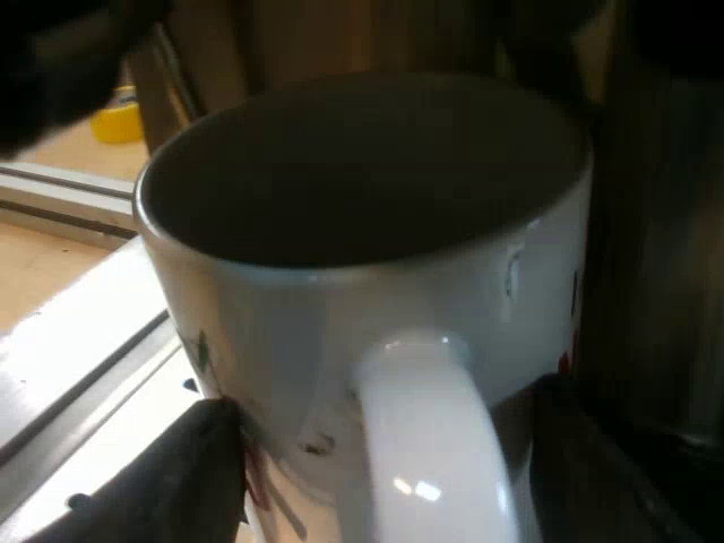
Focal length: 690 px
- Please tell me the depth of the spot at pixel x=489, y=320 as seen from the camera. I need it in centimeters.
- 10.5 centimeters or so.
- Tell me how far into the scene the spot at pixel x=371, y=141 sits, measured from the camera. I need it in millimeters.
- The camera is 145 millimeters from the spot at pixel x=371, y=141.
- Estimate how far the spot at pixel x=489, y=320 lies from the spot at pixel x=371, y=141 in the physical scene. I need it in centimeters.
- My estimate is 5.6 centimeters.
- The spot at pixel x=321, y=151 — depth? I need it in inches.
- 5.7 inches from the camera.
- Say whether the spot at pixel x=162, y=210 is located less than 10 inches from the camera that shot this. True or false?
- true
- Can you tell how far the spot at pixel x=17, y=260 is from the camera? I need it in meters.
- 0.410 meters.
